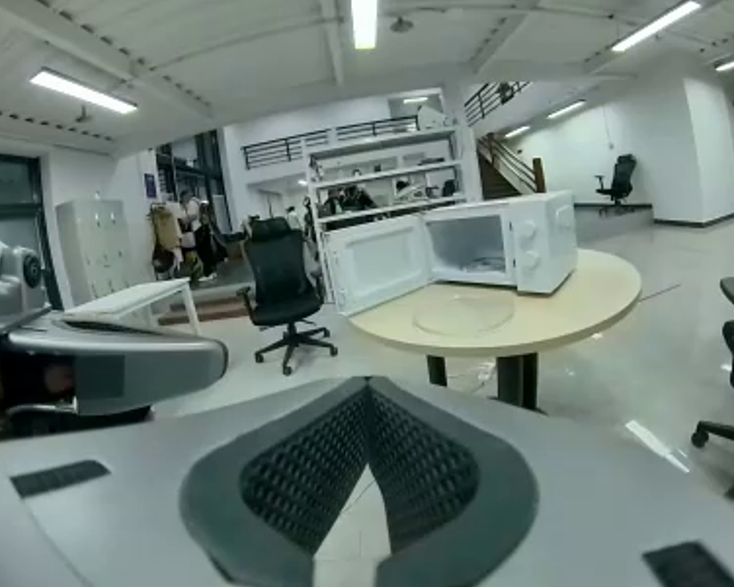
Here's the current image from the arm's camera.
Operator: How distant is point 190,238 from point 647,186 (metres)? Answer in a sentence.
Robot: Point 190,238 lies at a distance from point 647,186 of about 7.93 meters.
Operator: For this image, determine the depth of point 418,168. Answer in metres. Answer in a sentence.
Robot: In this image, the depth of point 418,168 is roughly 3.18 meters.
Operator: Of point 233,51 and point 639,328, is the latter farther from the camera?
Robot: No
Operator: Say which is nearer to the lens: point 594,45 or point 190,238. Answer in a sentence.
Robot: Between point 594,45 and point 190,238, the one that comes first in depth is point 594,45.
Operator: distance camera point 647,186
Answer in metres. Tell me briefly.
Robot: The scene depth at point 647,186 is 3.62 meters.
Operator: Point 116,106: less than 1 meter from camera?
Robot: No
